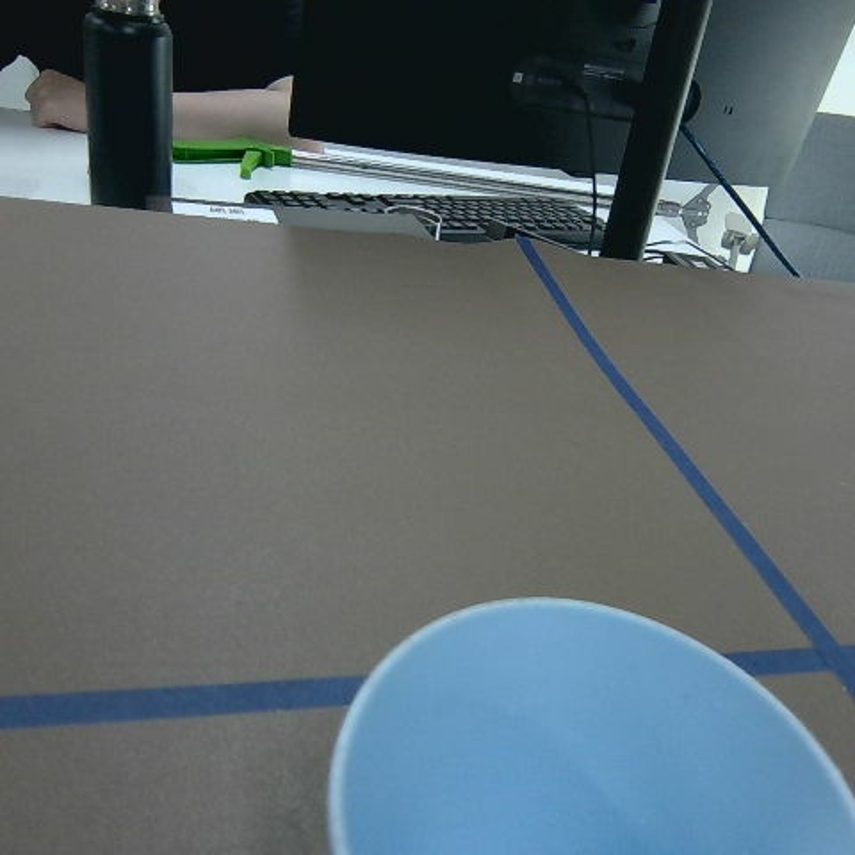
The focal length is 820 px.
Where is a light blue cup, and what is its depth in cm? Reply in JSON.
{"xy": [529, 725], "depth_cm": 15.4}
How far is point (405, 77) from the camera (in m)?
0.633
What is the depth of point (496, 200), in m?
1.001
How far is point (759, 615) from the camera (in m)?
0.287
